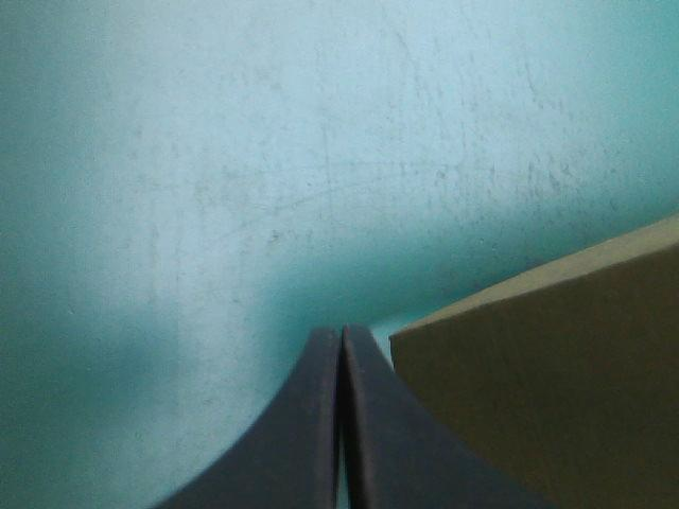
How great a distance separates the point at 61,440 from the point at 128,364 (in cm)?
3.8

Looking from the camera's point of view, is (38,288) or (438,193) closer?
(38,288)

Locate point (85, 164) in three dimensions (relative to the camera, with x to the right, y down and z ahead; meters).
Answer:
(-0.111, -0.028, 0.235)

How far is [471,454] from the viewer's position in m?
0.070

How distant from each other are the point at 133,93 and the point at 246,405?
0.156m

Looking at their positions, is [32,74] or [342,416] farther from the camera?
[32,74]

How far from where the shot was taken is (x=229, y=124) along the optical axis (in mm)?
265

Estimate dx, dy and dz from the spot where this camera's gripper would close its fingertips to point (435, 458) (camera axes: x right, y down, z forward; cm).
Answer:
(1.1, -0.2, -5.2)

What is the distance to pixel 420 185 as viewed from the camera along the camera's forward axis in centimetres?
30.6

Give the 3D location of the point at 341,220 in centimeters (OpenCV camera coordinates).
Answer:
(0.3, -0.5, 28.2)

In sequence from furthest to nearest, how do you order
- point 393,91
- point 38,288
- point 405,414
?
point 393,91 → point 38,288 → point 405,414

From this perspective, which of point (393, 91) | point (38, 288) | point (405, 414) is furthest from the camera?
point (393, 91)

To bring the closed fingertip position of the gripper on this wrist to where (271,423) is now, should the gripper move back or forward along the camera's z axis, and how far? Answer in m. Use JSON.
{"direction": "back", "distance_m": 0.041}

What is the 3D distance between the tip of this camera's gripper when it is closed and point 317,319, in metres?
0.149

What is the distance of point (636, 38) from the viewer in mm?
403

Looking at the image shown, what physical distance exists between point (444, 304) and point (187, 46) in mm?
194

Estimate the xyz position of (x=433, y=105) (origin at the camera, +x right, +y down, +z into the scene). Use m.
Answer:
(0.060, -0.075, 0.319)

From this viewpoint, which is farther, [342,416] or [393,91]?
[393,91]

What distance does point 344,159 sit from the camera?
0.289 meters

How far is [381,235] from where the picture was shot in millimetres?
291

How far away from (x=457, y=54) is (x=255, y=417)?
245 millimetres

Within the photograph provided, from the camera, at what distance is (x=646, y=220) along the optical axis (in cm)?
37.8

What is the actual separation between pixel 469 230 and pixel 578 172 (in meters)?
0.104

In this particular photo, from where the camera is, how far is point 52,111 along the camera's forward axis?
0.764 ft

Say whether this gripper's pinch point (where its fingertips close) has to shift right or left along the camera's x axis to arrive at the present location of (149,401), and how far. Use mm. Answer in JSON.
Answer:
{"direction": "left", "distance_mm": 83}

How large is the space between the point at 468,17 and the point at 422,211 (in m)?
0.137

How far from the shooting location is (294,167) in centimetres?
27.6
